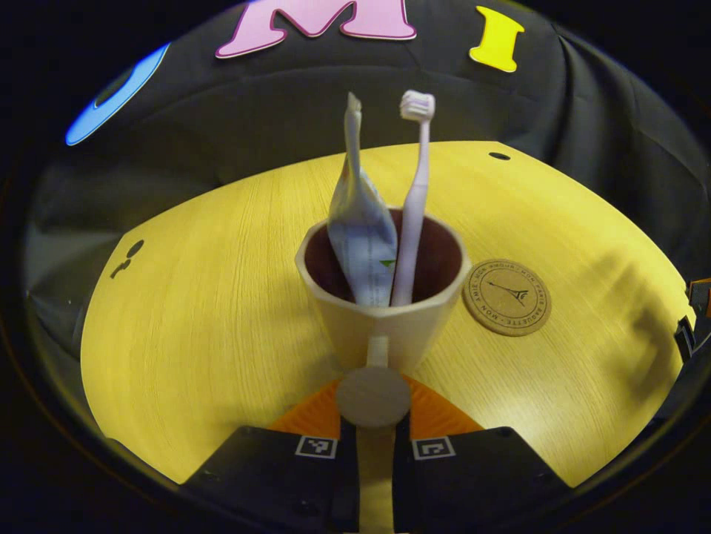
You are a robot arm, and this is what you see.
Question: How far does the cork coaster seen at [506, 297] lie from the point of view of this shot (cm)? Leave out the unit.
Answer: 17.9

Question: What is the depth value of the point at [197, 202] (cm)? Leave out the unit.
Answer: 39.6

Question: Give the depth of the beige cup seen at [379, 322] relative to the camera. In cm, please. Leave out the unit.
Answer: 8.8

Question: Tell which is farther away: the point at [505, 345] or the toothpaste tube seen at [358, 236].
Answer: point at [505, 345]

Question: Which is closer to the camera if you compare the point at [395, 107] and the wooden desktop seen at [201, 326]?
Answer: wooden desktop seen at [201, 326]

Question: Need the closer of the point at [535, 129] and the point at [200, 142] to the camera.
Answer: point at [200, 142]

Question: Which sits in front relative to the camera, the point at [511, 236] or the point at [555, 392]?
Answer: point at [555, 392]

